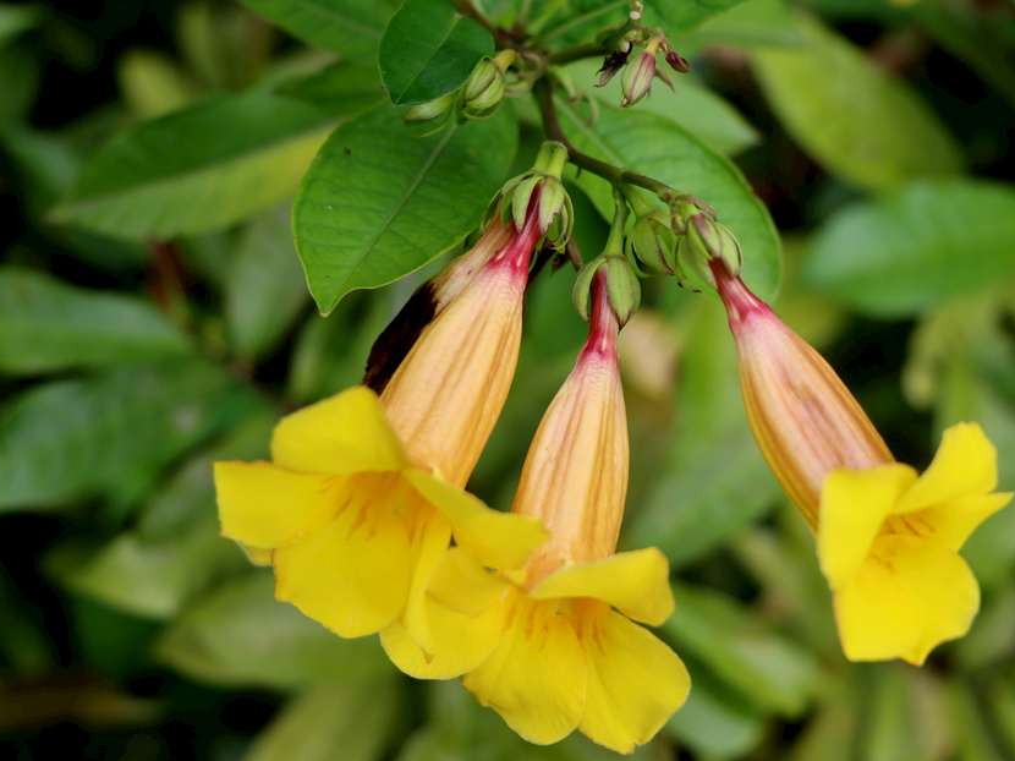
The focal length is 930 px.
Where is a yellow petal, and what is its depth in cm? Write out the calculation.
Location: (533, 672)
Endpoints: (522, 593), (541, 744)
Size in pixels = √((541 − 522)² + (744 − 593)²) = 152 px
Actual size ≈ 2.0 cm
Distance = focal length × actual size ÷ size in pixels = 930 × 2.0 ÷ 152 = 12.2 cm
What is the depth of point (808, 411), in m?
0.125
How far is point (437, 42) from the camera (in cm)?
12.4
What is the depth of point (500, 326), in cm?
12.4
